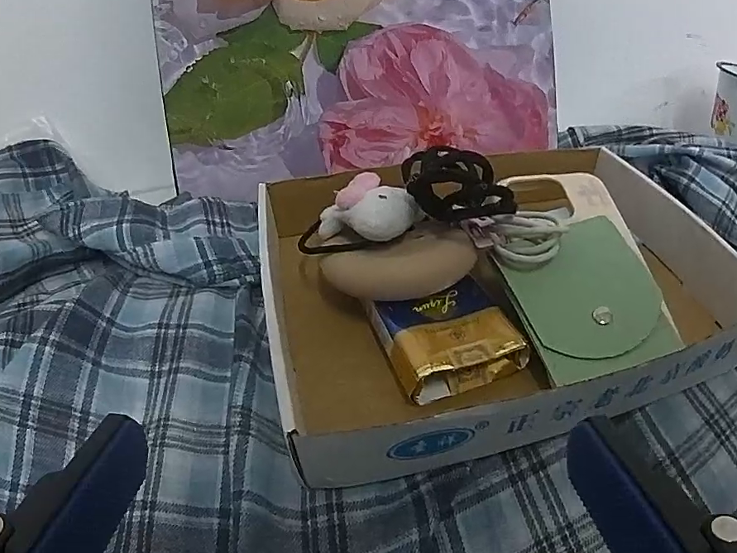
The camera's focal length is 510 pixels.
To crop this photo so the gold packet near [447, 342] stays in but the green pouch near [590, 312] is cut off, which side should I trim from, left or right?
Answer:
Right.
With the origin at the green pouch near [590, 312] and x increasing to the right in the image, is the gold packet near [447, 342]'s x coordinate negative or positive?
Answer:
Negative.
